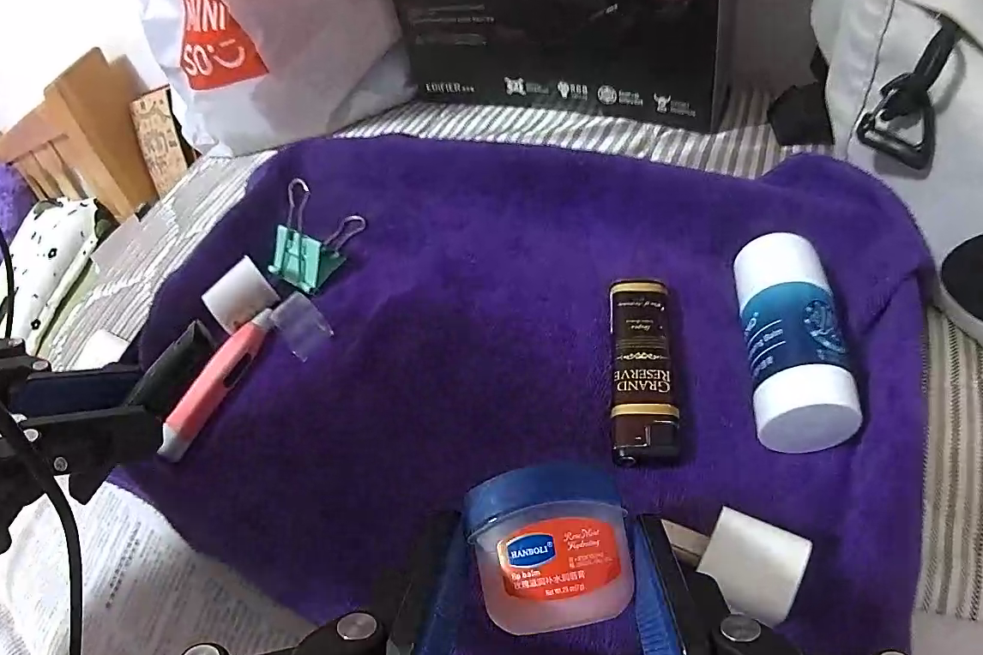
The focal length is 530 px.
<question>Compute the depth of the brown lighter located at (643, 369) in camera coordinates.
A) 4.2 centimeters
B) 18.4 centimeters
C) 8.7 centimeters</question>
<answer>B</answer>
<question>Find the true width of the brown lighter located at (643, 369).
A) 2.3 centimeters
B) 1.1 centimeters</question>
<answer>A</answer>
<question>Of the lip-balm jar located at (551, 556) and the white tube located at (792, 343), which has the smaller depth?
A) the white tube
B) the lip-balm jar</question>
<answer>B</answer>
